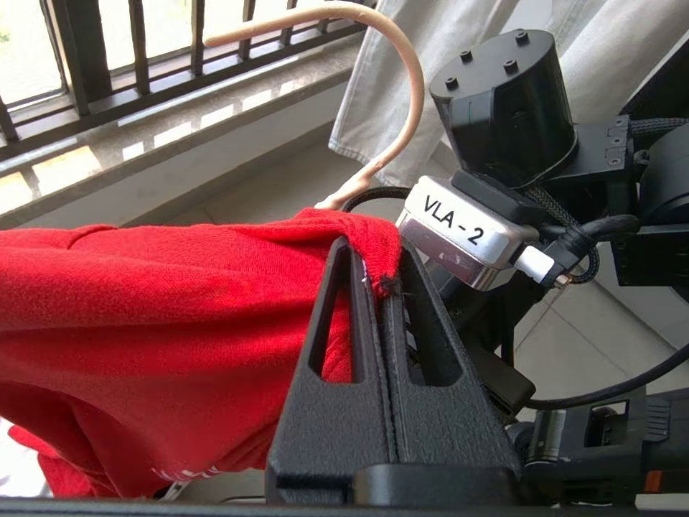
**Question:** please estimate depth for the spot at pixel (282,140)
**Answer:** 1.32m

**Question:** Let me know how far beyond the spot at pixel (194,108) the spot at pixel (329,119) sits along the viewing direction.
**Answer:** 0.38m

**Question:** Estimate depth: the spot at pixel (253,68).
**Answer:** 1.14m

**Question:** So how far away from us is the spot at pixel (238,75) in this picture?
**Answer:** 1.11m

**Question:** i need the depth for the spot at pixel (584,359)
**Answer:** 1.42m

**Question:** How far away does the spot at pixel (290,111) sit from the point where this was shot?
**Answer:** 1.24m

